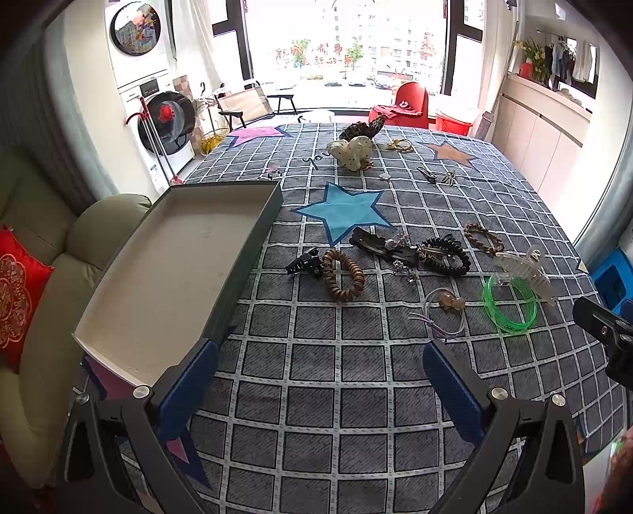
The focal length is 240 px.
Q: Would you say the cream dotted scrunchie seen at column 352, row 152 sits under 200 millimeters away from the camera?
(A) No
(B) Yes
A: A
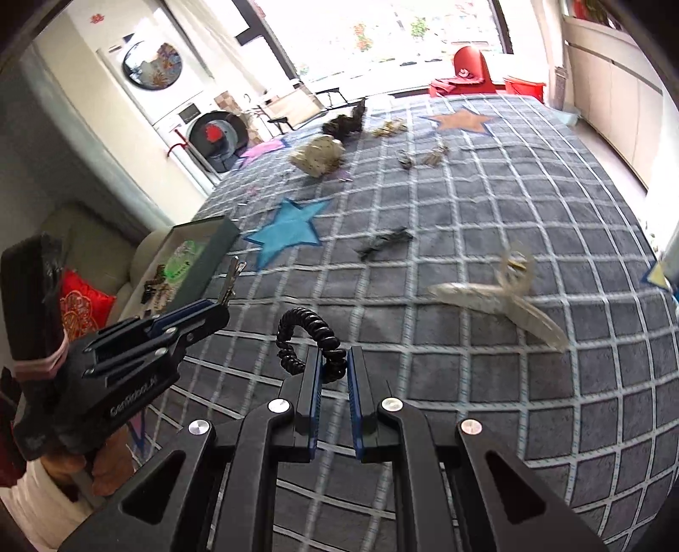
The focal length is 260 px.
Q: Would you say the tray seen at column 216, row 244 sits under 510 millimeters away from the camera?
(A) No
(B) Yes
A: B
